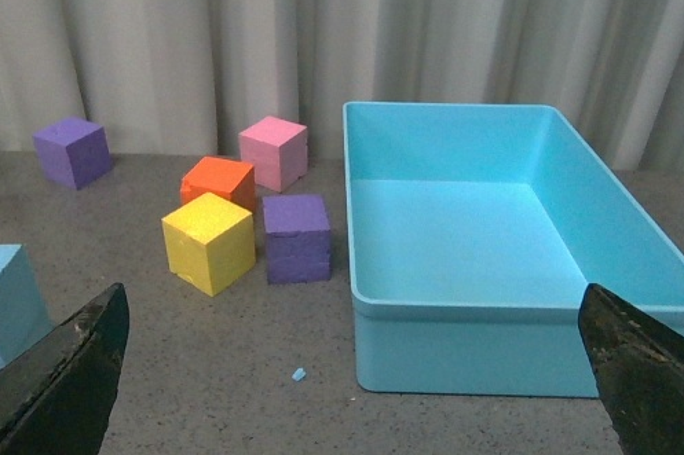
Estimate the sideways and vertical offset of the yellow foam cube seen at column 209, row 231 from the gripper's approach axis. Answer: 0.086 meters left; 0.211 meters down
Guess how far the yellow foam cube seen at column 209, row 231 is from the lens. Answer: 0.476 meters
